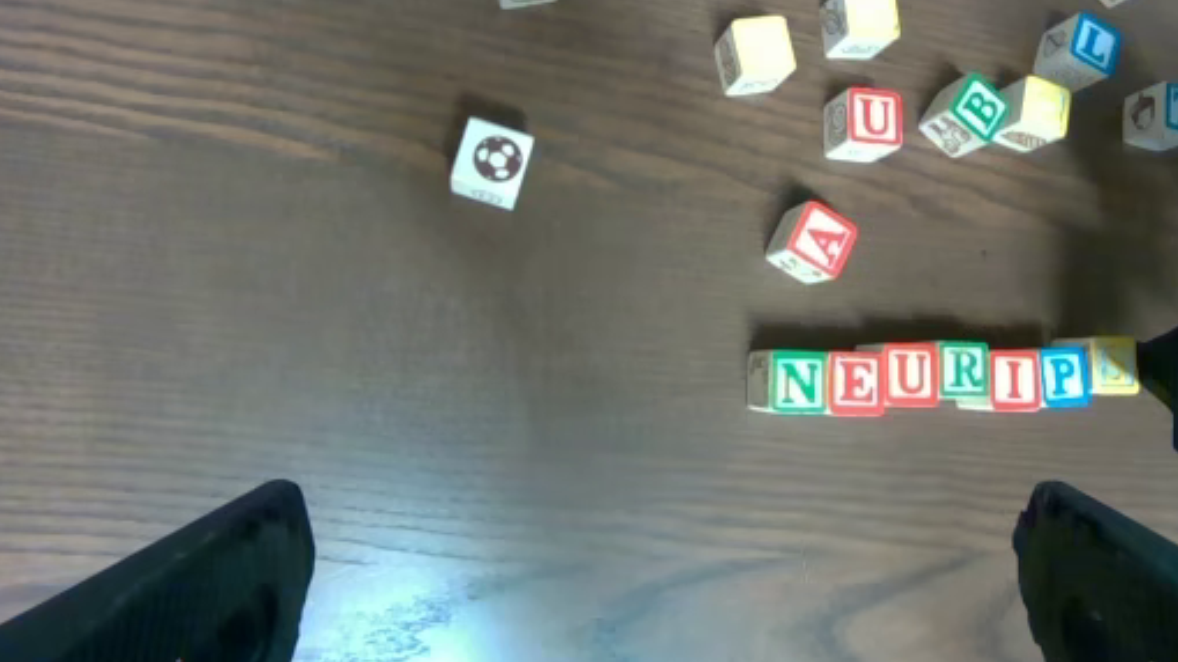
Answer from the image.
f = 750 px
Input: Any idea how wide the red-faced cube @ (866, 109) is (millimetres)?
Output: For the red-faced cube @ (866, 109), the width is 39 mm.
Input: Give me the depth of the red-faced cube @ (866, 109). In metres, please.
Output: Measured from the camera, the red-faced cube @ (866, 109) is 0.388 m away.
